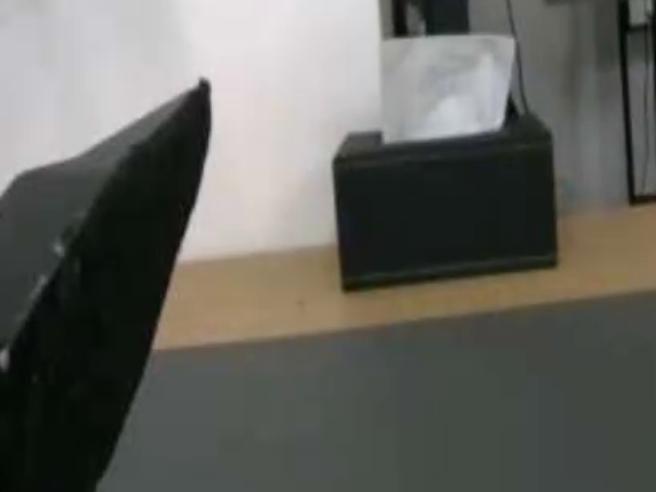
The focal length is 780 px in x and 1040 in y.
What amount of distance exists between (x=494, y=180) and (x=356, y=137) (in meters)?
0.160

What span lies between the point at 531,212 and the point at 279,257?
0.292 meters

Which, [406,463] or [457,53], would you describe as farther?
[457,53]

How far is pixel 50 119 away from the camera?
90.5cm

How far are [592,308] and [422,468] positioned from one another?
23.0 centimetres

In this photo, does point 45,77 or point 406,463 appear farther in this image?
point 45,77

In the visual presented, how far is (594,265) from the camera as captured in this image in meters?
0.703

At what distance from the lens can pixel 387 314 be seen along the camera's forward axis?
66.8cm

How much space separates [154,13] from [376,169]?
315mm

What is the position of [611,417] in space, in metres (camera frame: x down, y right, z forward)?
(0.079, 0.175, 0.470)

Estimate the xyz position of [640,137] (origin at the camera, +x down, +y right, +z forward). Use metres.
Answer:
(-0.317, 1.225, 2.906)

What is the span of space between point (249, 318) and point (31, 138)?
351mm

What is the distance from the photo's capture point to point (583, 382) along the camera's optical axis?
20.15 inches

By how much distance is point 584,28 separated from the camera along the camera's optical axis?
284.5cm

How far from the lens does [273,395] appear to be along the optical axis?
0.574m

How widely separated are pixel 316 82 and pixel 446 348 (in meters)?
0.356

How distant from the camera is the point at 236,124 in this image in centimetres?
88.6

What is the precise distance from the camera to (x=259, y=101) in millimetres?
880

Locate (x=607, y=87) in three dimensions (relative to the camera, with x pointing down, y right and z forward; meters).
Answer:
(-0.460, 1.084, 2.886)

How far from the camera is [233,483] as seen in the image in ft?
1.567
